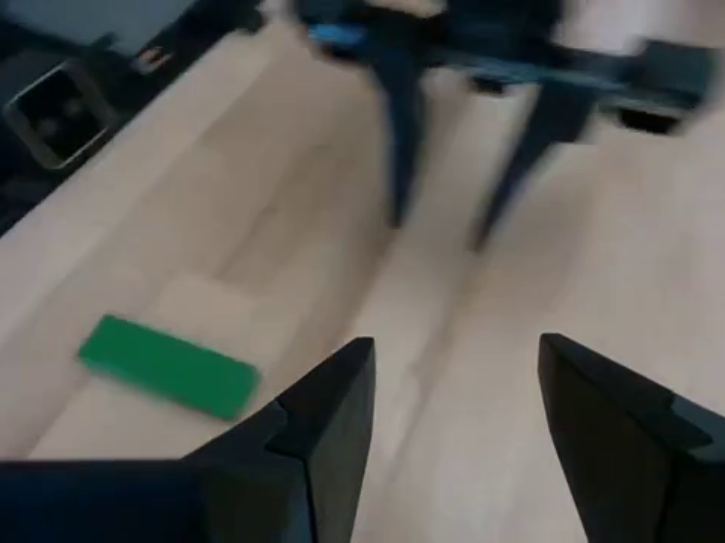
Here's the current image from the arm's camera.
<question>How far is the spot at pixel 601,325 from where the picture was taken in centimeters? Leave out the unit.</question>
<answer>24.2</answer>
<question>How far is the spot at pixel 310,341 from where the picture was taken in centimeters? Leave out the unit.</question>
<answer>23.5</answer>
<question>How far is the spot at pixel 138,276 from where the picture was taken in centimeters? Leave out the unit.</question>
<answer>25.3</answer>
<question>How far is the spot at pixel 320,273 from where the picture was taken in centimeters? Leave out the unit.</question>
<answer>25.6</answer>
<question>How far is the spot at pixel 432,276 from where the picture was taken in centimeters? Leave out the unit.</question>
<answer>25.6</answer>
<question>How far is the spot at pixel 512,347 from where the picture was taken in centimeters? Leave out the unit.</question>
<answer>23.5</answer>
